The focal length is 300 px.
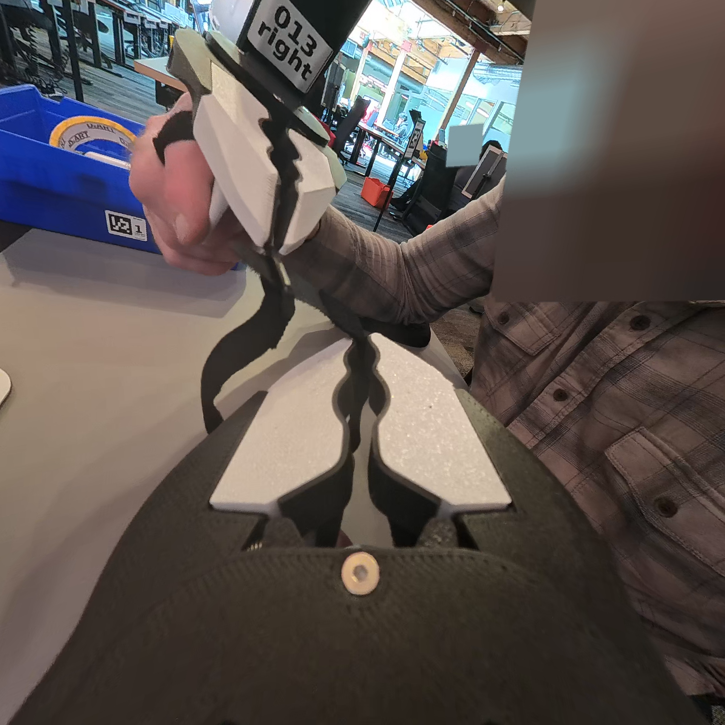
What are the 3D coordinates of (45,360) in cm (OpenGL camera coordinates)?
(-26.5, 0.1, -25.4)

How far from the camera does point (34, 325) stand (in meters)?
0.27

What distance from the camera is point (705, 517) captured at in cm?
19.9

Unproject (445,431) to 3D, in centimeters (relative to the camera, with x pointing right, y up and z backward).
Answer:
(2.2, -1.8, -8.0)

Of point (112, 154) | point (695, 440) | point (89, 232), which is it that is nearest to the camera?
point (695, 440)

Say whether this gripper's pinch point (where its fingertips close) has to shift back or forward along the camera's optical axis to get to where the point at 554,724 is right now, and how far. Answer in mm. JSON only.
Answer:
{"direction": "back", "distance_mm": 107}

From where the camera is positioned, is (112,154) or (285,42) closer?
(285,42)

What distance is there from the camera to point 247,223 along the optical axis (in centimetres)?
10.2

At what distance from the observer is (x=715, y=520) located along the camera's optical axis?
19.5 centimetres

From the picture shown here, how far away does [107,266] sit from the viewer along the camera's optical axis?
36.4 cm

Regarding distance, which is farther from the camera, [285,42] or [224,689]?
[285,42]

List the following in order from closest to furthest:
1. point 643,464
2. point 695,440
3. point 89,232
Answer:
point 695,440, point 643,464, point 89,232

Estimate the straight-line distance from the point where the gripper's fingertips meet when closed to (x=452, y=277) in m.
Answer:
0.29

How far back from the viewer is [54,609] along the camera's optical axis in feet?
0.53

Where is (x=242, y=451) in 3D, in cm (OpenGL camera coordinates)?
(-2.9, -2.2, -7.4)

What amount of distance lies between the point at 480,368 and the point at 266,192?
0.34 metres

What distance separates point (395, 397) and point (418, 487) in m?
0.03

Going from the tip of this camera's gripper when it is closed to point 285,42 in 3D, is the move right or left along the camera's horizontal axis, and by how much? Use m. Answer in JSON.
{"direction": "left", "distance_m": 0.044}

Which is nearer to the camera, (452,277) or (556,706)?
(556,706)

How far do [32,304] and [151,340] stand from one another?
10.5 centimetres

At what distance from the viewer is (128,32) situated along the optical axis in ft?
15.36

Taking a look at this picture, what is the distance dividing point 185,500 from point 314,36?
9.23 inches

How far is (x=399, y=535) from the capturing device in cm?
25.8

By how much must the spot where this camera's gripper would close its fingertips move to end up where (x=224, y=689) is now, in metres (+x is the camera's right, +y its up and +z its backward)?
(-0.018, -0.052, 0.104)

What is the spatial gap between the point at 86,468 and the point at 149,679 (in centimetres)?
23.9

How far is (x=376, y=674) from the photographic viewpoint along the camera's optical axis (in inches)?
1.56

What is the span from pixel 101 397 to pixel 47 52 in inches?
216.17
